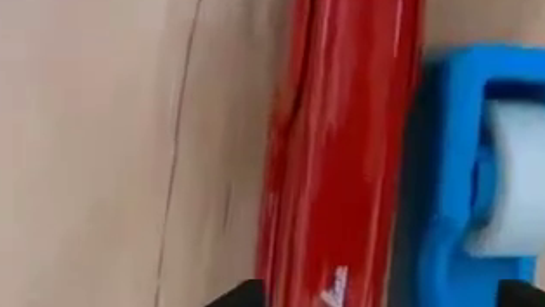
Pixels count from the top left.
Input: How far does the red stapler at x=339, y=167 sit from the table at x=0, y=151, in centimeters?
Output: 12.4
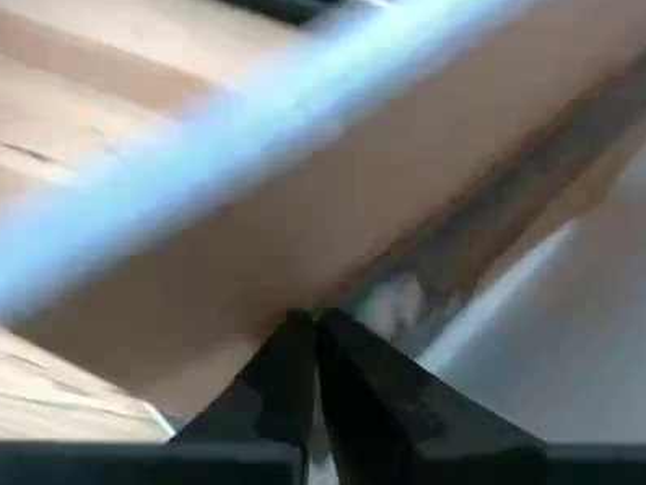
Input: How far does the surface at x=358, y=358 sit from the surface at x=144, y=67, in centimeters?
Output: 26.1
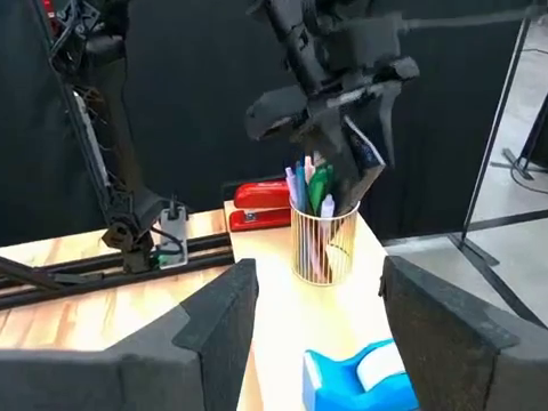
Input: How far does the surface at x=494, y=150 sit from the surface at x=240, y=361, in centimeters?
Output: 323.7
